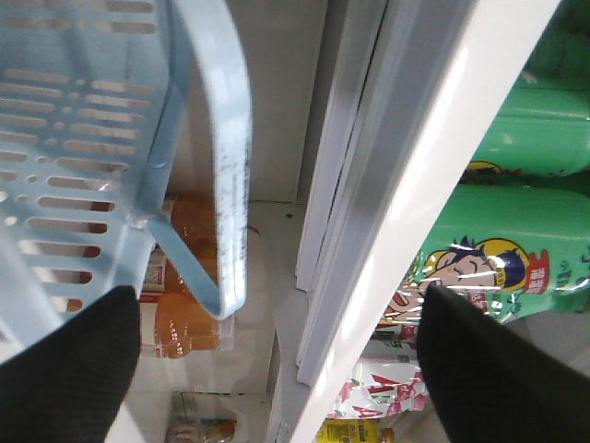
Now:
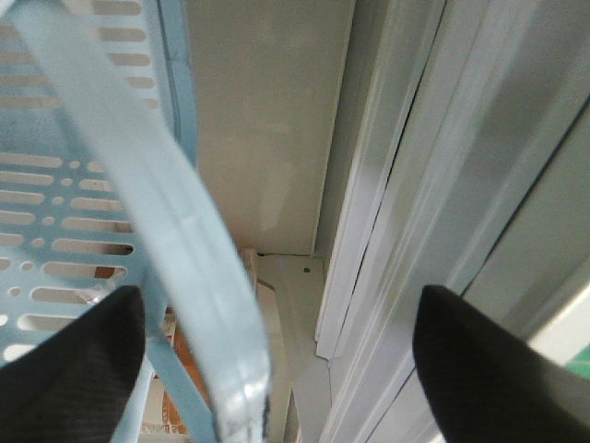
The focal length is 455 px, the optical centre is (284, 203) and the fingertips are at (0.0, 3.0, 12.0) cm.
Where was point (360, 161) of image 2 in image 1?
[337, 87]
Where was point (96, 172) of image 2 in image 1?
[100, 88]
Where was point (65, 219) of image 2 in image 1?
[74, 125]
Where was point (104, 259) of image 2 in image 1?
[109, 158]
